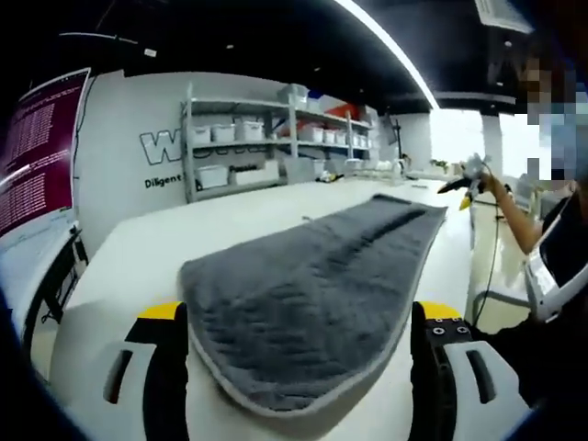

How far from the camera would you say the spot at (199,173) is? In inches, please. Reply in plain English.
84.1 inches.

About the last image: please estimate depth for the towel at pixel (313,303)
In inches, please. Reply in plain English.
Estimated at 8.2 inches.

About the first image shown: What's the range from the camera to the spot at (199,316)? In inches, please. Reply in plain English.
Somewhere near 7.1 inches.

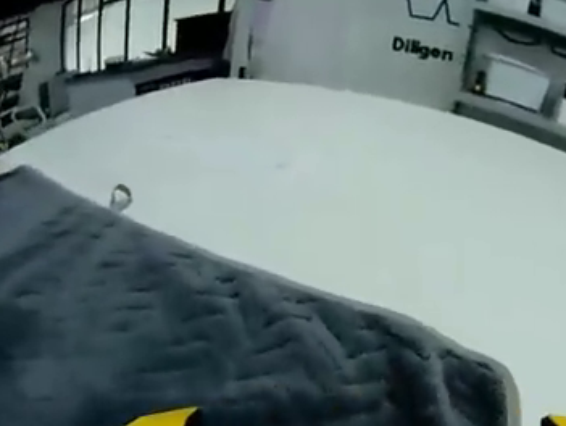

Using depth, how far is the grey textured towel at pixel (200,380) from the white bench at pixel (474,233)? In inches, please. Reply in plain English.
10.0 inches or so.

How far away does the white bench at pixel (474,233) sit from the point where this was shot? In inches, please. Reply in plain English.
The depth is 10.7 inches.

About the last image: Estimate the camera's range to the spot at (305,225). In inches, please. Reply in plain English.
The depth is 11.0 inches.

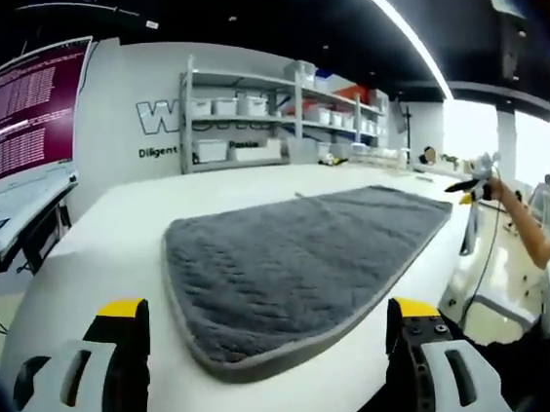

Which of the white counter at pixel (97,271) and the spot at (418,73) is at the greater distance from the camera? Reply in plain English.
Farther: the spot at (418,73)

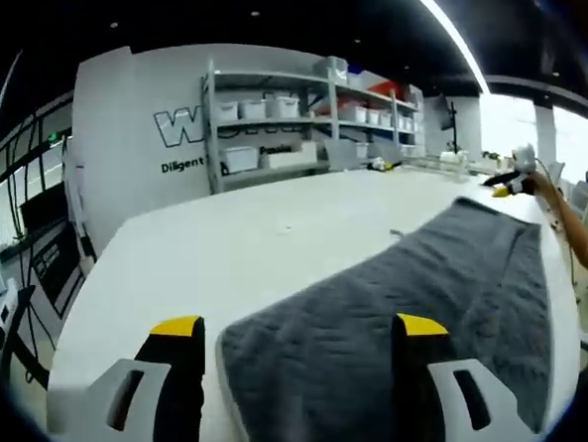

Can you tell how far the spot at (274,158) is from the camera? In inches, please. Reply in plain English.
Depth: 93.0 inches.

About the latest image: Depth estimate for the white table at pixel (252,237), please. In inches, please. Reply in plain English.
Maybe 16.5 inches.

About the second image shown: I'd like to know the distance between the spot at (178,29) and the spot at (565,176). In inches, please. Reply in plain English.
Roughly 166.5 inches.

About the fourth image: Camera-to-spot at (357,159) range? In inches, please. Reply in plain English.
102.6 inches from the camera.

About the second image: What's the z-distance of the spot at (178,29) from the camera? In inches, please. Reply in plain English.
It's 141.3 inches away.

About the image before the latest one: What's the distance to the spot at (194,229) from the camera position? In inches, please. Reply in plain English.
Approximately 13.5 inches.

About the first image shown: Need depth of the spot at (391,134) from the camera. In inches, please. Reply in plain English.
The spot at (391,134) sits about 80.8 inches away.

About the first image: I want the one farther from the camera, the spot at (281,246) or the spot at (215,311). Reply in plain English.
It would be the spot at (281,246).

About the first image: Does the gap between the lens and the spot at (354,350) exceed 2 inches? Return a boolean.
true

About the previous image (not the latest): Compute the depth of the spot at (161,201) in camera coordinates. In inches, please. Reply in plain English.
It's about 21.5 inches away.

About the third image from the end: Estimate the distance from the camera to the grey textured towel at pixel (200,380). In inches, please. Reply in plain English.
Somewhere near 5.9 inches.

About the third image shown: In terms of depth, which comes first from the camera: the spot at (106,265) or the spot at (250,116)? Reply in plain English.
The spot at (106,265), I think.

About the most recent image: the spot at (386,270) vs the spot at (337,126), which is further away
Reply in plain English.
The spot at (337,126) lies farther out.

